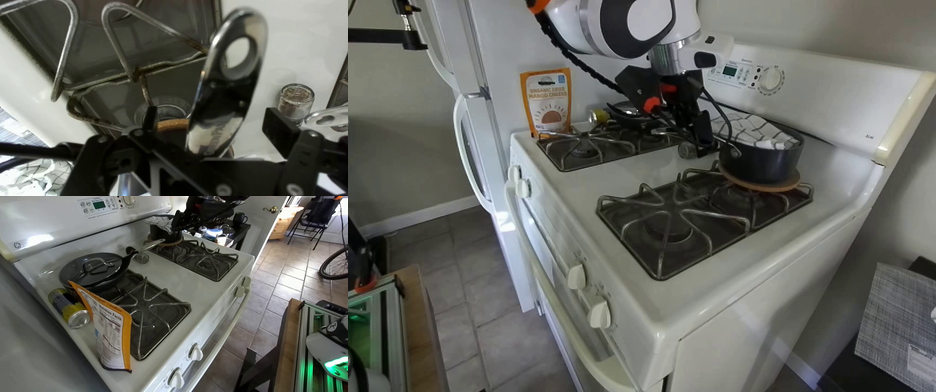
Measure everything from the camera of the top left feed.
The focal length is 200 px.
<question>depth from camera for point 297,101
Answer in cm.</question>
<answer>28.1 centimeters</answer>
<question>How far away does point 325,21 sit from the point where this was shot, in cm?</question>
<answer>24.0 centimeters</answer>
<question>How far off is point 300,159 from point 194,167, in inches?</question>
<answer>1.9 inches</answer>
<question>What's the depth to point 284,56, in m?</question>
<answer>0.268 meters</answer>
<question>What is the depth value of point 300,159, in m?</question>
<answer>0.088 meters</answer>
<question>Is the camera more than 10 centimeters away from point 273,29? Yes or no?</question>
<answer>yes</answer>
